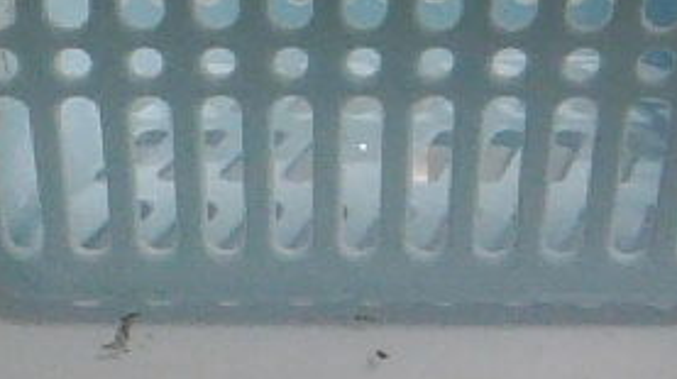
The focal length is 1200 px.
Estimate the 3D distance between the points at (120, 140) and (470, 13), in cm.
10.0
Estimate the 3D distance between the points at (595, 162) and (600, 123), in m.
0.01
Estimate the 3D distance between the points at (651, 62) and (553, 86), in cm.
2.6
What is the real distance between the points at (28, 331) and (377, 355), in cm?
10.4
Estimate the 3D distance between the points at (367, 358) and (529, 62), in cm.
10.1
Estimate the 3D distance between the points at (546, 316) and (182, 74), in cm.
13.7
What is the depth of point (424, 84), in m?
0.32
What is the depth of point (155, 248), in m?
0.34
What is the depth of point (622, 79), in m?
0.32
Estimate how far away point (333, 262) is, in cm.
34.4
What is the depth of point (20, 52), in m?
0.31
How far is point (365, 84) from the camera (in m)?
0.32
